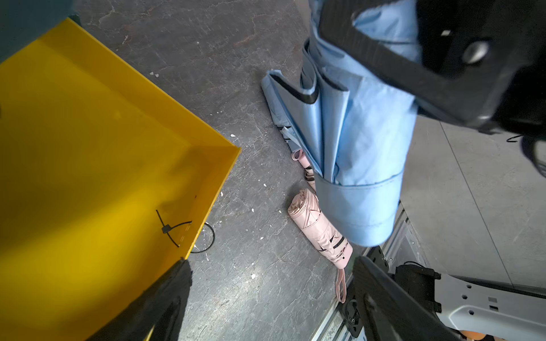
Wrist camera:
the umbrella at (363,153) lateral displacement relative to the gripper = Right by 5 centimetres
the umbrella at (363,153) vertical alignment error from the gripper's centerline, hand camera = Up by 5 centimetres
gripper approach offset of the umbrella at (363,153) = 3 centimetres
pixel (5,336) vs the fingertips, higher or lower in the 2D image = Lower
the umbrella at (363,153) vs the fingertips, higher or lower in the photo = Higher
